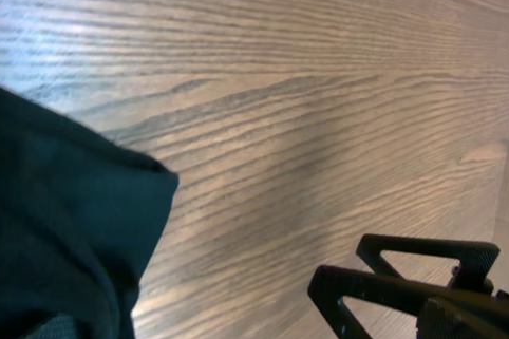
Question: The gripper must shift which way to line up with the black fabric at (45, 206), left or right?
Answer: Left

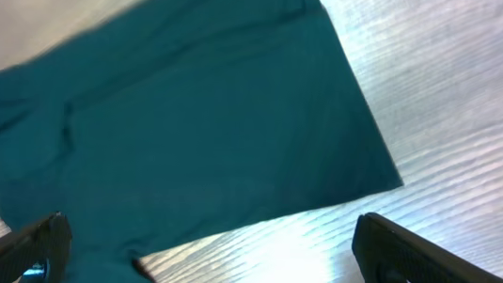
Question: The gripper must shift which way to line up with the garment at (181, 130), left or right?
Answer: Left

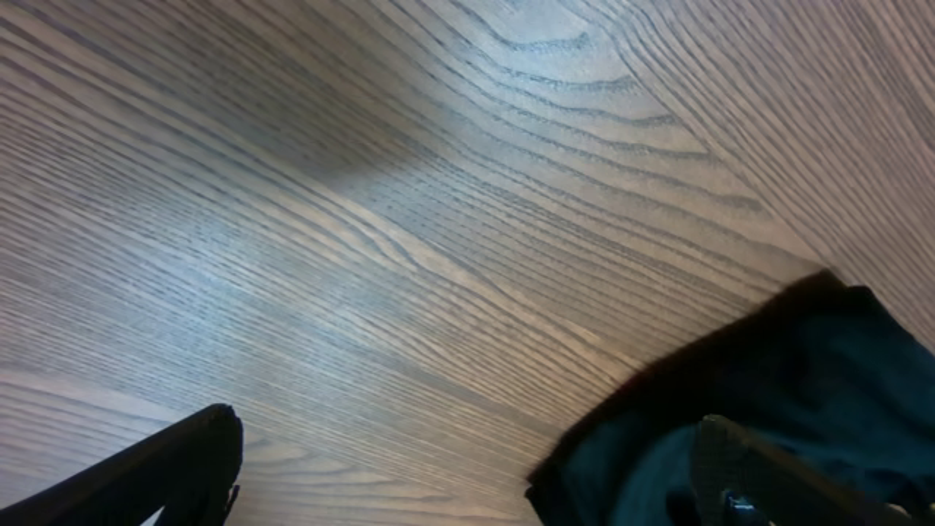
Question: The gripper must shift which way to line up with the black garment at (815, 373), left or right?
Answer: Right

